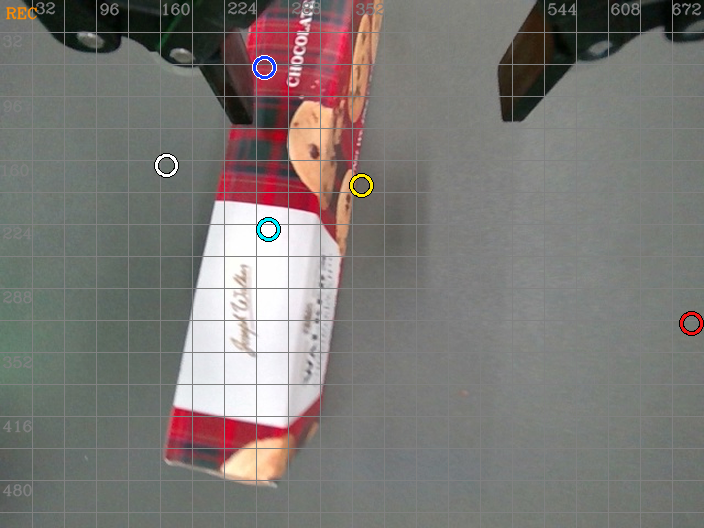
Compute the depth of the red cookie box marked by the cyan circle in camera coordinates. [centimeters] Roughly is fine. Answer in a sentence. Relative to the camera, the red cookie box marked by the cyan circle sits at a depth of 15 cm.
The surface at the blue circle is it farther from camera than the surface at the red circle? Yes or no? No
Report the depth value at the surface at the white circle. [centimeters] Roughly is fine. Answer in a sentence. The surface at the white circle is at a depth of 25 cm.
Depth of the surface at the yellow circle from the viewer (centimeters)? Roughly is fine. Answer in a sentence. The depth of the surface at the yellow circle is 24 cm.
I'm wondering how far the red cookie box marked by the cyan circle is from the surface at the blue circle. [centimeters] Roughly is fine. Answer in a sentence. The real-world distance between the surface at the blue circle and the red cookie box marked by the cyan circle is approximately 6 cm.
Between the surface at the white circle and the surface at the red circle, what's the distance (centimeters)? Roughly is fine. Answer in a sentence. The surface at the red circle lies at a distance from the surface at the white circle of about 30 cm.
